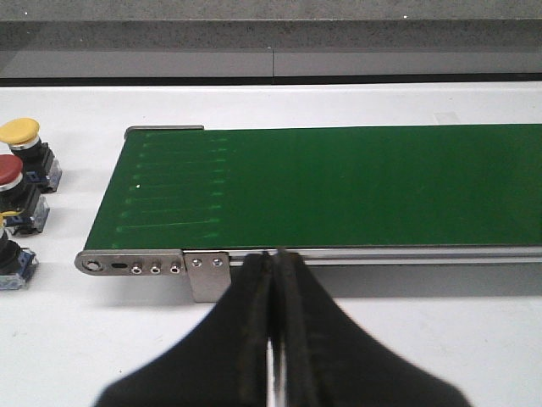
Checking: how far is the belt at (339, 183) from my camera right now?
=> About 37 cm
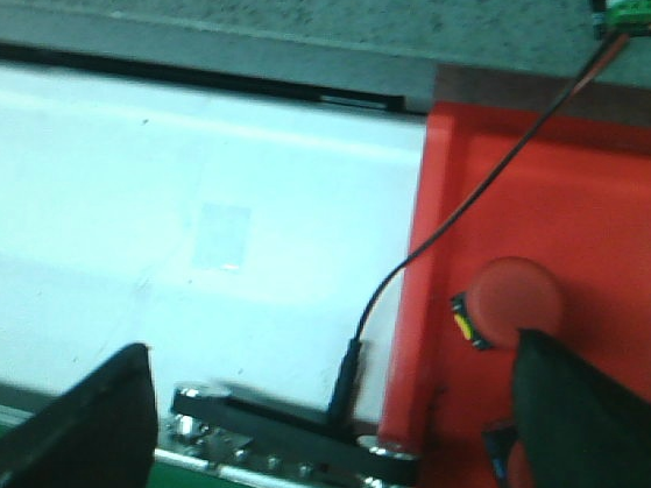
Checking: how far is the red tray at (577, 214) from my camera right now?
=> About 30 cm
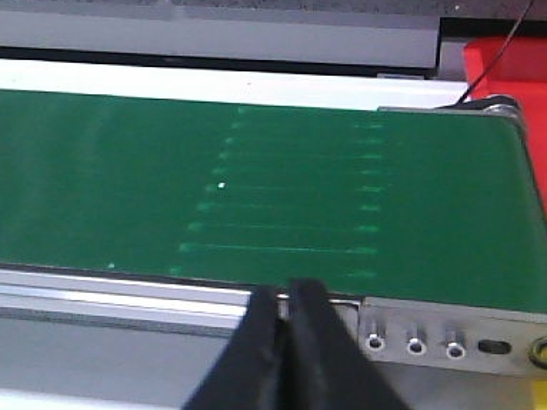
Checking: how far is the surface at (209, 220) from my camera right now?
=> About 30 cm
